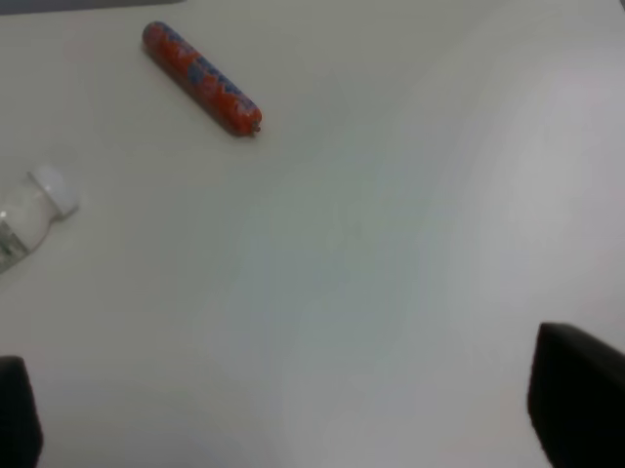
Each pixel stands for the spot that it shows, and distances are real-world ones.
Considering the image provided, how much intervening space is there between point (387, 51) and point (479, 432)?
1.166ft

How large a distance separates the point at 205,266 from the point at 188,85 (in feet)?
0.60

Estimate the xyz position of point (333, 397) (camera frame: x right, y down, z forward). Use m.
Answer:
(0.010, 0.095, 0.378)

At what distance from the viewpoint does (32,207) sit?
0.42 m

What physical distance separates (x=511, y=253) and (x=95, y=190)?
322mm

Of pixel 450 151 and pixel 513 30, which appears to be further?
pixel 513 30

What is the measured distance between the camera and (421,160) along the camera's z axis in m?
0.48

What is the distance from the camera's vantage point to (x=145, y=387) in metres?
0.39

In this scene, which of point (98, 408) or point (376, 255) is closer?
point (98, 408)

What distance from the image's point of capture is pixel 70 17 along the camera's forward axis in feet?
1.99

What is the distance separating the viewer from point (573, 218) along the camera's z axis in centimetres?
44.8

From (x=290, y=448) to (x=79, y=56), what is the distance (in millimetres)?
422

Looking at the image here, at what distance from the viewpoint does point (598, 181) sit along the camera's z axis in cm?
46.6

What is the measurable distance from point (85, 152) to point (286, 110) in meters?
0.17

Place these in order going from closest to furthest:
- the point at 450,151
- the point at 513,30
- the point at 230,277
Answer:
the point at 230,277
the point at 450,151
the point at 513,30

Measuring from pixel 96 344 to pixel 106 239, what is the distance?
0.283 feet

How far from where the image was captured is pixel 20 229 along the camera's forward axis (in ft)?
1.37

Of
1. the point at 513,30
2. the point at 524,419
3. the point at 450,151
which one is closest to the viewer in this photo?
the point at 524,419

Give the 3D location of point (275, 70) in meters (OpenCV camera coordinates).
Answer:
(-0.039, -0.161, 0.551)

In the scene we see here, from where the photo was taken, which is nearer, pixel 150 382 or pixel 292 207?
pixel 150 382

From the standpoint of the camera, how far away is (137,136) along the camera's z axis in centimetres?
50.9

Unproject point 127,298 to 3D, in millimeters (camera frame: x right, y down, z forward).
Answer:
(-134, 37, 422)

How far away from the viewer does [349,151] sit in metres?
0.49
